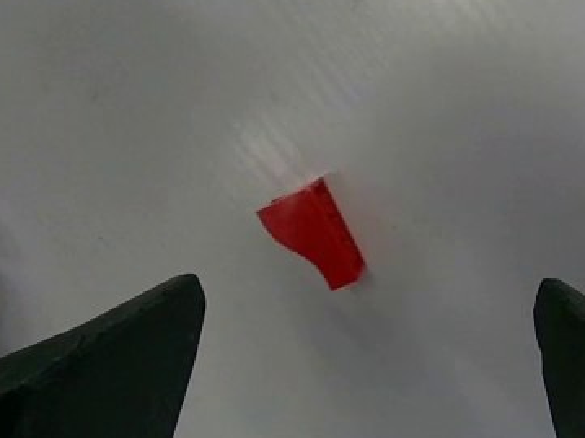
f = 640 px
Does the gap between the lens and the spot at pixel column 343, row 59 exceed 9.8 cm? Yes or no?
yes
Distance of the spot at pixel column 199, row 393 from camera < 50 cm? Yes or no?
yes
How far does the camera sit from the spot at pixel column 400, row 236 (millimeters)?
around 197 mm
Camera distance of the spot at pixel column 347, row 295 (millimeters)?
around 207 mm
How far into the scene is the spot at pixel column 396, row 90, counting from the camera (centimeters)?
around 18.6 cm
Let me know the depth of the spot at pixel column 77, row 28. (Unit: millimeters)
around 208 mm
